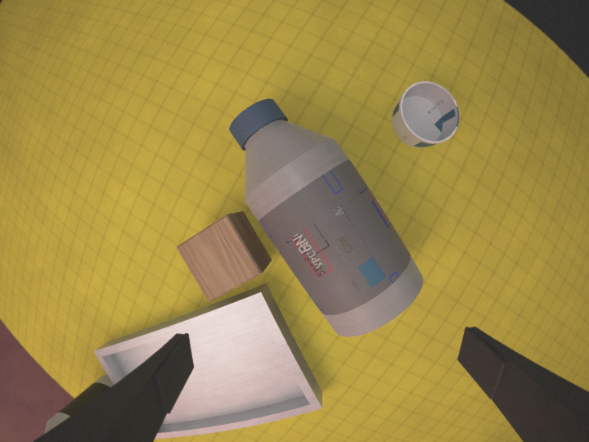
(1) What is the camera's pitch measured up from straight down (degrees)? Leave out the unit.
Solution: 6
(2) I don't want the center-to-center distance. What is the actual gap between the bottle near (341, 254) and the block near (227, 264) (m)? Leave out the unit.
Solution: 0.011
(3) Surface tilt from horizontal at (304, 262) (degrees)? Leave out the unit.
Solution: 38
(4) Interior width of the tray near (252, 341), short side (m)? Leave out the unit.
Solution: 0.083
